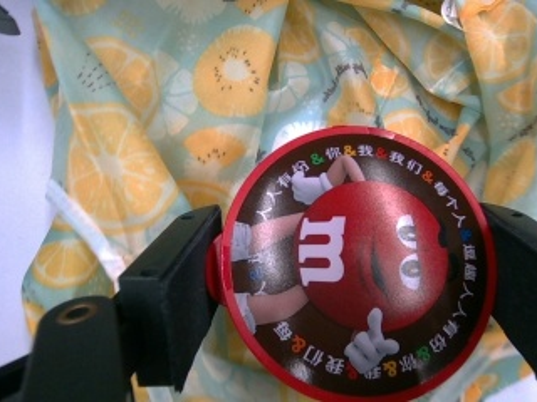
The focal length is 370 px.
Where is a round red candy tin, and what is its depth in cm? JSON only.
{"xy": [353, 265], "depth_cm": 8.5}
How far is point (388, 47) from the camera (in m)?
0.21
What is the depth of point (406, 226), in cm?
8.7
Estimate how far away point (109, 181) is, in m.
0.14
